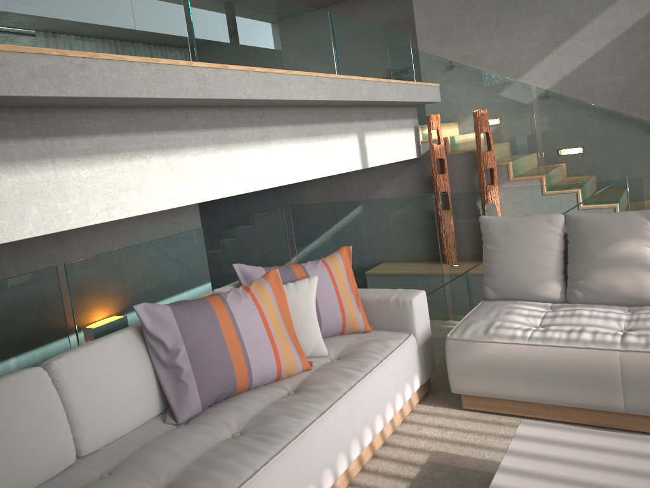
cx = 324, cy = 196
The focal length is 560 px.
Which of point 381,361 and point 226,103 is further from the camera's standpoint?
point 226,103

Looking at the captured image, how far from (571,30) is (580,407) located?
17.6 ft

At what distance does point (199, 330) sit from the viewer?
238 centimetres

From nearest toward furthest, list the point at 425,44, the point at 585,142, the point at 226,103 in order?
the point at 226,103 < the point at 585,142 < the point at 425,44

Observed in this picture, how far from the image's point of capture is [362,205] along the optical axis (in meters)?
4.54

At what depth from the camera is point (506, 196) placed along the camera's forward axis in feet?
12.9

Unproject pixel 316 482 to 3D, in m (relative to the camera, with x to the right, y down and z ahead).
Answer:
(-0.03, 1.06, 2.08)

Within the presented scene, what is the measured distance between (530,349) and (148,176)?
2126 mm

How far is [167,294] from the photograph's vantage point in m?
3.75

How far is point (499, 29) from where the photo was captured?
23.3 ft

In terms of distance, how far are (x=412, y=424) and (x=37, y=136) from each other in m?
2.25

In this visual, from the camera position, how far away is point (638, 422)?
7.98 ft

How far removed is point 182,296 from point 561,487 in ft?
8.92

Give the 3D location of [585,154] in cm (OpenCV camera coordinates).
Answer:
(259, -42, 557)

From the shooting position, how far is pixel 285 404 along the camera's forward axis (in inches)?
89.8

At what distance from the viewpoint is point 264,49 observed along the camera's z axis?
3874 mm

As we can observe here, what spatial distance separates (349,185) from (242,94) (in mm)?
3721

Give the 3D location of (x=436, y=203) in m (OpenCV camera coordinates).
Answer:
(1.22, 0.07, 6.16)

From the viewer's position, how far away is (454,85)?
616cm

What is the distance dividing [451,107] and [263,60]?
2974mm

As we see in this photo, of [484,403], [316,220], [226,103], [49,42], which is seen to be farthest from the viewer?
[316,220]

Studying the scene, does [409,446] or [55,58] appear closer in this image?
[55,58]

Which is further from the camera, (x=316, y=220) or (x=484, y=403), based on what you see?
(x=316, y=220)
